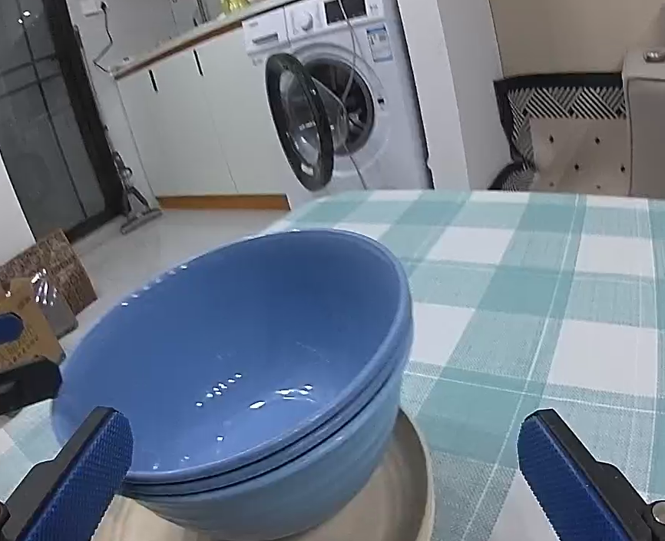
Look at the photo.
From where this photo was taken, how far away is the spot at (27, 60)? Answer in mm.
I'd say 1953 millimetres.
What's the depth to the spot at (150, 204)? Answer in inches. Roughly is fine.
Its depth is about 105 inches.
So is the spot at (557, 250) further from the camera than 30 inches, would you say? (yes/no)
no
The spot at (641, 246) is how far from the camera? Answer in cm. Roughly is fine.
Maybe 39 centimetres.
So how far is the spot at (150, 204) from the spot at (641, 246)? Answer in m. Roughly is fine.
approx 2.70 metres
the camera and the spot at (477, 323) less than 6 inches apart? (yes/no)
no
